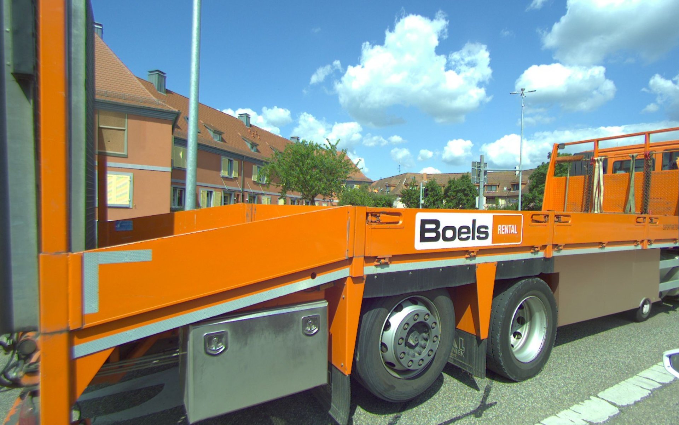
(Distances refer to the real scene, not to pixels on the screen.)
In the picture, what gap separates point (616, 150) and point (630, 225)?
13.1 feet

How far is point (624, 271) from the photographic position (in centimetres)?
423

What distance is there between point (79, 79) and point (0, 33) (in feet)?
5.37

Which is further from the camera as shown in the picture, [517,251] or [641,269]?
[641,269]

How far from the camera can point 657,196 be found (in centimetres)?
613

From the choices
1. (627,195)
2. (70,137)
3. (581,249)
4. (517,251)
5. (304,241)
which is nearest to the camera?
(304,241)

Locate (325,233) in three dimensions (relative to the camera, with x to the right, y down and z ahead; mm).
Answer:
(-99, 105, 2055)

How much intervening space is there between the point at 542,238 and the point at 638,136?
4827mm

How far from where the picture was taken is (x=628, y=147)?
702 cm

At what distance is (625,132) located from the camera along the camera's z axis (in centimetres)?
652

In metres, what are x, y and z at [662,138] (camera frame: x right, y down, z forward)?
(6.06, -1.39, 6.59)

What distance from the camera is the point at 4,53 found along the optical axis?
1.28 m

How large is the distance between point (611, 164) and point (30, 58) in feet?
33.1

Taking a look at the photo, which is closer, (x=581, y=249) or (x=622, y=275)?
(x=581, y=249)

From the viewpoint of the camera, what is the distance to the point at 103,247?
3.53m

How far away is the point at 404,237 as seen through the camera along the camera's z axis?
236cm

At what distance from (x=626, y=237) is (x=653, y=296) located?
3.36 m

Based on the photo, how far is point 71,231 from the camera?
2.72 metres

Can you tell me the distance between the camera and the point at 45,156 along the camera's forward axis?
1.34 m

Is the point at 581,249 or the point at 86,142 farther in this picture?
the point at 581,249

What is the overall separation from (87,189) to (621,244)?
19.8ft

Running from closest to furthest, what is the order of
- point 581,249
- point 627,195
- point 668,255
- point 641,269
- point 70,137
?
point 70,137 < point 581,249 < point 668,255 < point 641,269 < point 627,195

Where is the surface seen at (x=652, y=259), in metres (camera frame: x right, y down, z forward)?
(4.14, 0.57, 4.64)
